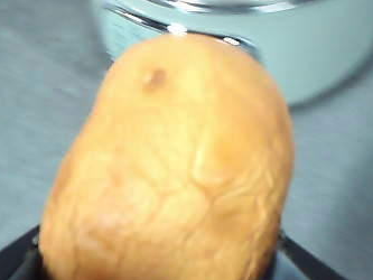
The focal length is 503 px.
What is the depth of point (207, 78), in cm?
10.4
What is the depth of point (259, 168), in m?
0.100
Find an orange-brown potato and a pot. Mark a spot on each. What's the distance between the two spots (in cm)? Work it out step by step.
Orange-brown potato: at (168, 211), depth ≈ 9.5 cm
Pot: at (319, 30), depth ≈ 32.4 cm
Offset in the image plane ≈ 13.1 cm
Depth offset = 32.4 - 9.5 = 22.9 cm
Distance = √(offset in the image plane² + depth offset²) = √(13.1² + 22.9²) = 26.4 cm
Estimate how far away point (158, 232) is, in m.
0.094
